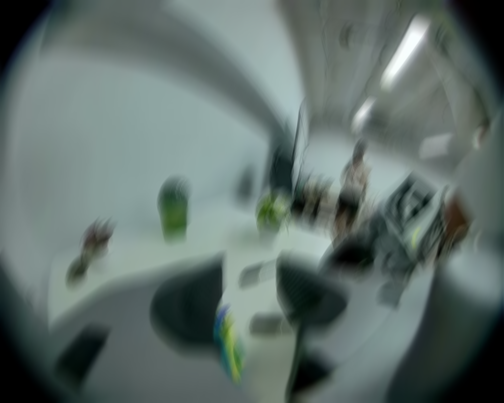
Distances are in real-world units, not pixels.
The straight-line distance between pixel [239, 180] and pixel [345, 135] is 4.996 metres.
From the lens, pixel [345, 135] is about 3.553 metres away.
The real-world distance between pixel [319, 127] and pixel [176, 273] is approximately 5.497 metres.
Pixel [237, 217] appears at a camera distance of 0.531 metres.
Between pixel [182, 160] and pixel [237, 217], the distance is 0.362 metres.
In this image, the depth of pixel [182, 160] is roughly 0.493 metres.
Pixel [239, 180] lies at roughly 0.966 metres from the camera.
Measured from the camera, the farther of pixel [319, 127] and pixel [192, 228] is pixel [319, 127].
